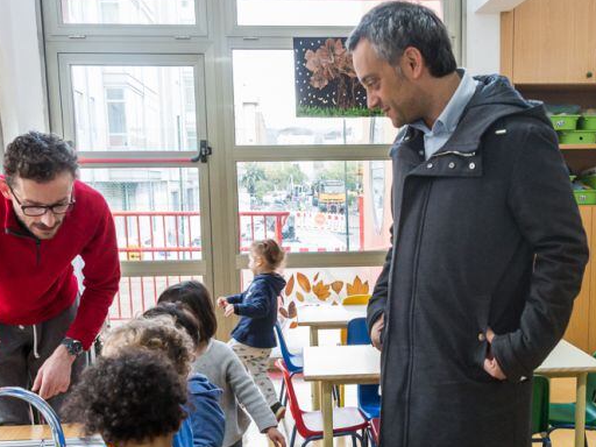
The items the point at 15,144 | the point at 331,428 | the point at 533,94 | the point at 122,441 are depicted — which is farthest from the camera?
the point at 533,94

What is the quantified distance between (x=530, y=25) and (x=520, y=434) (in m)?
3.20

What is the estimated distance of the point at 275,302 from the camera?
10.8 feet

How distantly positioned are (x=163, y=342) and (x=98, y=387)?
0.31 metres

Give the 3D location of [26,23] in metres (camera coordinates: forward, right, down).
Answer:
(3.96, -1.57, -1.17)

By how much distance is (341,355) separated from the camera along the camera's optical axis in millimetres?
2603

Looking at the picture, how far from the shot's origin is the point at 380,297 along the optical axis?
4.99 ft

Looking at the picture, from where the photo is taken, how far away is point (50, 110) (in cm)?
409

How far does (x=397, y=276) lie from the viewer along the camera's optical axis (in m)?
1.27

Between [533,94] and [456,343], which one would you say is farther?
[533,94]

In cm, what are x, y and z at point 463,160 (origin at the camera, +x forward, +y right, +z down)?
(117, 32, -12)

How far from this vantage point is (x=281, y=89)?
4.10 m

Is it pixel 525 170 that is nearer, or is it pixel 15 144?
pixel 525 170

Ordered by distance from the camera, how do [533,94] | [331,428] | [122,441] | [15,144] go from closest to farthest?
[122,441] < [15,144] < [331,428] < [533,94]

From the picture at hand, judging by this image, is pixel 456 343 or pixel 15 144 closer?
pixel 456 343

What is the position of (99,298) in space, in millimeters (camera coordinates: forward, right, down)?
(1966, -581, 225)

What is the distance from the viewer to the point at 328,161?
414 centimetres

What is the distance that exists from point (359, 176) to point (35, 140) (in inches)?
109

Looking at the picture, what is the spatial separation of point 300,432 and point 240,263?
1.80m

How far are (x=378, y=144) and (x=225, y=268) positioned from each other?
1285 millimetres

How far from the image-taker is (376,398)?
108 inches

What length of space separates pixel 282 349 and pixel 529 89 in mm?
2402

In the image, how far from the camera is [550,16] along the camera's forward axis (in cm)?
376
